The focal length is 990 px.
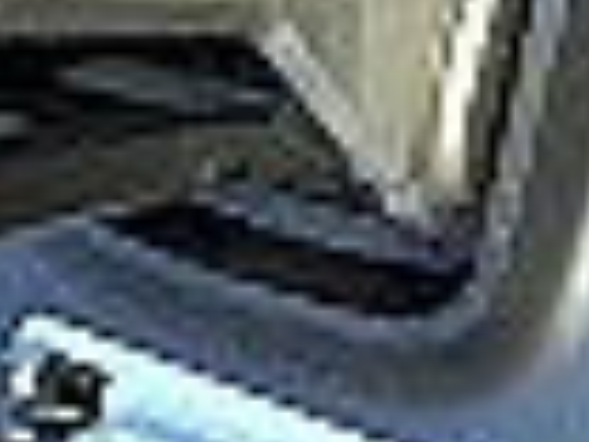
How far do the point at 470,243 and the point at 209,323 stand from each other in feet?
0.397

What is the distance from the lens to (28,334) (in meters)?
0.486

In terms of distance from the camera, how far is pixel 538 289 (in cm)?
38.8

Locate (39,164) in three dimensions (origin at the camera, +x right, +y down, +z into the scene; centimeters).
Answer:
(-5.0, -1.1, 19.5)

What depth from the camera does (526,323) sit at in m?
0.392

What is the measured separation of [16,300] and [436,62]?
26.8cm

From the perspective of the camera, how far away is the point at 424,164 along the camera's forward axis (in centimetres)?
33.1

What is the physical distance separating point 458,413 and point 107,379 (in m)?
0.166

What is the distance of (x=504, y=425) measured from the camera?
401 millimetres

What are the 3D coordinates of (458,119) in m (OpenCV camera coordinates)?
(0.054, -0.034, 0.328)

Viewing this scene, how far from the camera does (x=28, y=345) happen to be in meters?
0.485

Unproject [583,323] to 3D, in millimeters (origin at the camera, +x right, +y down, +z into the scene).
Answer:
(111, 39, 386)

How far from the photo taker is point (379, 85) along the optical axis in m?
0.292

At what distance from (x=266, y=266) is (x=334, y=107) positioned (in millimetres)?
163

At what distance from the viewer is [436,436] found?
1.353 ft

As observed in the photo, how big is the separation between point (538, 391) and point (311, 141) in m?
0.166

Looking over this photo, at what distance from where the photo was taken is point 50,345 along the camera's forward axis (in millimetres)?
479
